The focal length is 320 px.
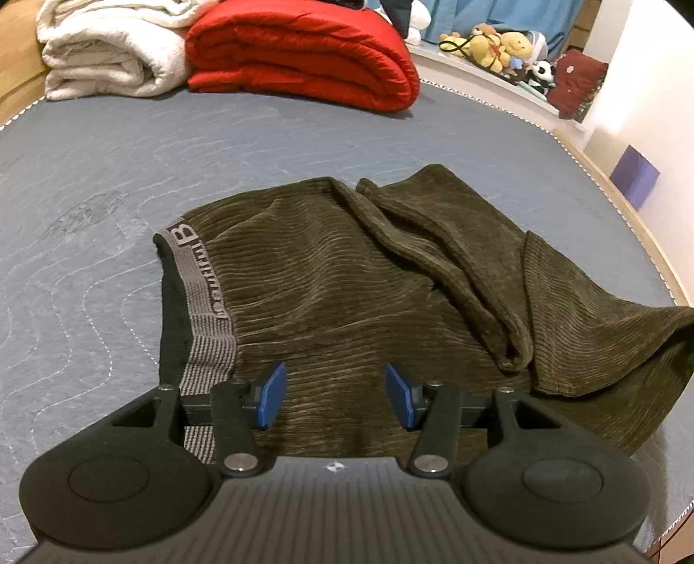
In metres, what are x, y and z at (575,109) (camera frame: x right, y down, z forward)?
(1.090, -0.852, 1.055)

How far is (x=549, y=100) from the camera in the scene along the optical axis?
1157 mm

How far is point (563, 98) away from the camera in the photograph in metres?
1.084

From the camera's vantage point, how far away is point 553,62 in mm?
1127

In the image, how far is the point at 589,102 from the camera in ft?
3.316

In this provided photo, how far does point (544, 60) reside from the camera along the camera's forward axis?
112.7 cm

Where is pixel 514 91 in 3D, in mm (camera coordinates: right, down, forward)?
(770, -901, 1113)

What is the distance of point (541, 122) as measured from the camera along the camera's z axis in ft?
3.897

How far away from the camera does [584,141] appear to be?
1.192 meters

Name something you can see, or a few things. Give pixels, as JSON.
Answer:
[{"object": "grey mattress", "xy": [109, 164]}]

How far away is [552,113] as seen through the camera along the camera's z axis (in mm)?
1138
